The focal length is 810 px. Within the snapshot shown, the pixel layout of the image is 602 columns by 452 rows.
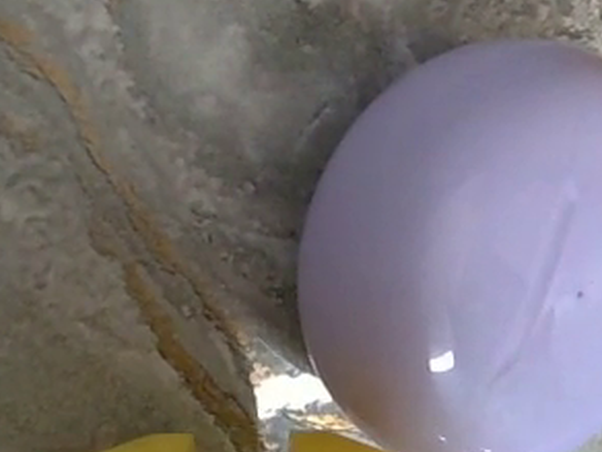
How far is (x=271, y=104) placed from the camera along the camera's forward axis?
9.0 cm

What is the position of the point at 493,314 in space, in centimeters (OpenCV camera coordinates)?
(1.9, 0.9, 8.3)

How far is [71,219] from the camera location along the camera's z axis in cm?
8.2

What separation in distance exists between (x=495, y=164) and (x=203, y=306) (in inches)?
1.42

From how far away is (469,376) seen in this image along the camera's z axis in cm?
8.5

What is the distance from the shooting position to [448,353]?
83mm

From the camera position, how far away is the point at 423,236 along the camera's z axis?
0.263 ft

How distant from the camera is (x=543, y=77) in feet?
0.275

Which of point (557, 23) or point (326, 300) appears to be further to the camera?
point (557, 23)

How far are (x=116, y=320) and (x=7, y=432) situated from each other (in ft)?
0.054

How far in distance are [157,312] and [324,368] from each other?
0.77 inches

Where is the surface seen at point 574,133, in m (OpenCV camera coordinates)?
(0.027, -0.009, 0.083)

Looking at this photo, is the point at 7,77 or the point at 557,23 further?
the point at 557,23

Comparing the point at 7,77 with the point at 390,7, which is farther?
the point at 390,7

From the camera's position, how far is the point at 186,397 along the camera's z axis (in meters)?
0.096

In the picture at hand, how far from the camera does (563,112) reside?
8.3 cm

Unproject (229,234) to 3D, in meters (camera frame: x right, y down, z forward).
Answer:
(-0.008, 0.001, 0.092)

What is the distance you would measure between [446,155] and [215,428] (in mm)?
44

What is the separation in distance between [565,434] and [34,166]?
64 mm

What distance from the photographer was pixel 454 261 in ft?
0.265
